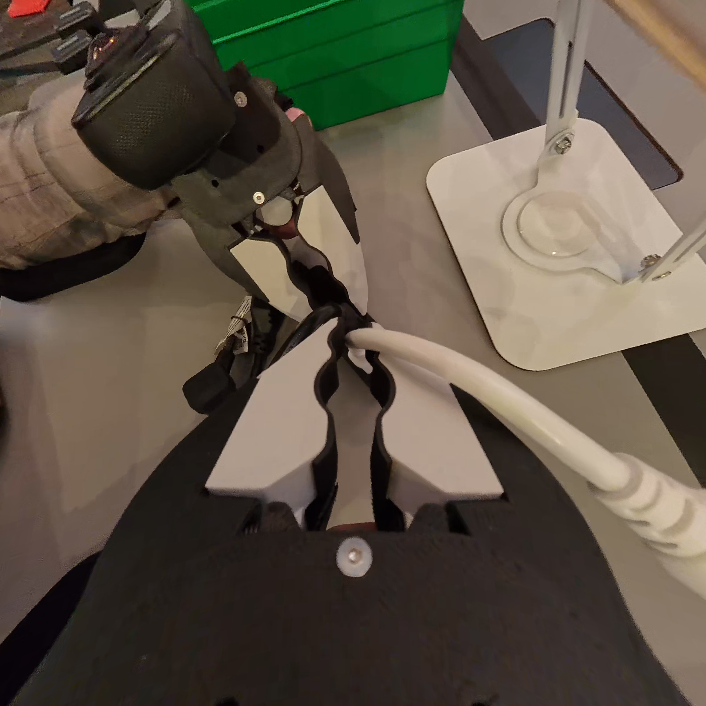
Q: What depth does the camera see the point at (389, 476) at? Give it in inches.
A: ~2.8 inches
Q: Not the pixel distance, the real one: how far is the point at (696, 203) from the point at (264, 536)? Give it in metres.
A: ~0.390 metres
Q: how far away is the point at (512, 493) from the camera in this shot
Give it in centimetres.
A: ~6.4 centimetres
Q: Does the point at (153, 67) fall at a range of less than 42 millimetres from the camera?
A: no
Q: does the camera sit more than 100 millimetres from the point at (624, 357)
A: yes
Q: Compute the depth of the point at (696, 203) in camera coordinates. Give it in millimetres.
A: ~245 millimetres
